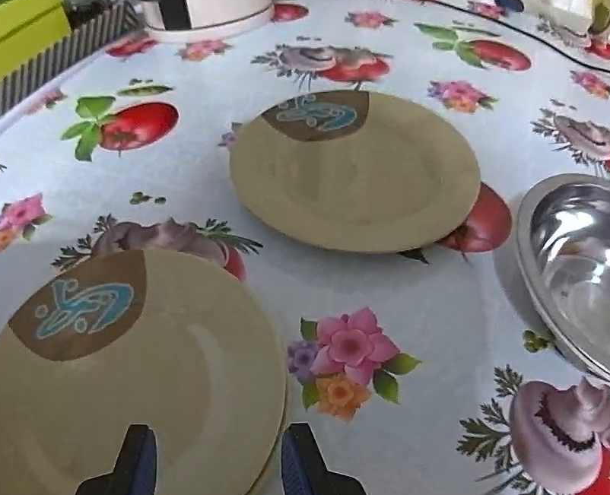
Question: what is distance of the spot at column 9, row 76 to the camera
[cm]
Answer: Maybe 38.8 cm.

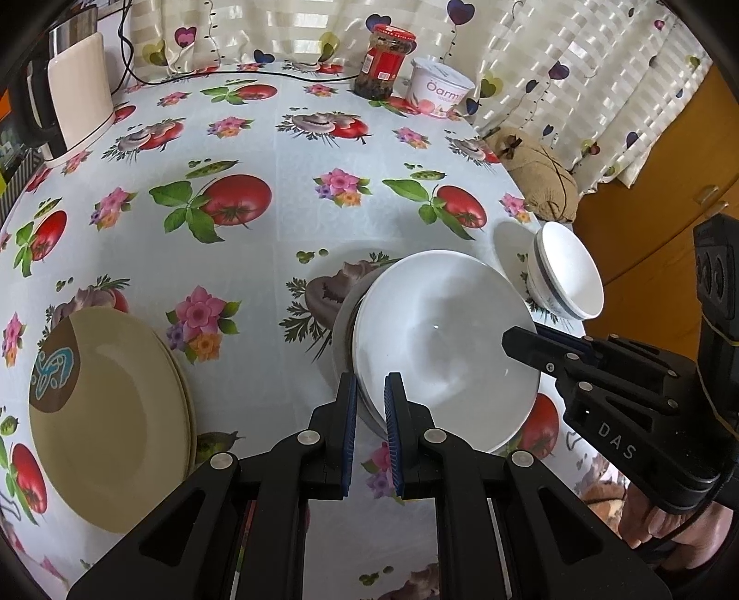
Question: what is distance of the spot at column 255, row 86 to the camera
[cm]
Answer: Maybe 32.0 cm.

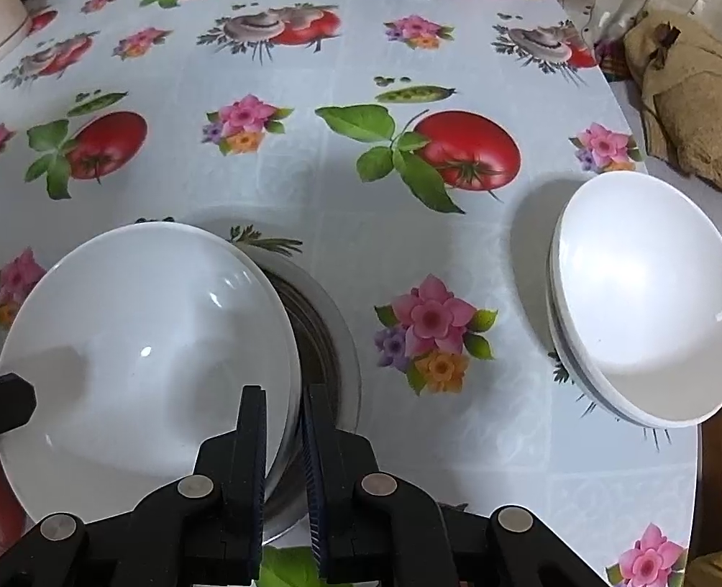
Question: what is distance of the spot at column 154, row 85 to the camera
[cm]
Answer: Maybe 28.7 cm.

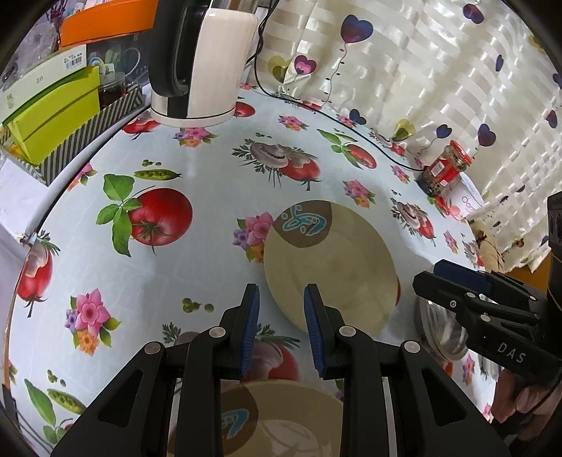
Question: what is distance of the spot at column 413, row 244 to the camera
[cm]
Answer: Maybe 28.0 cm.

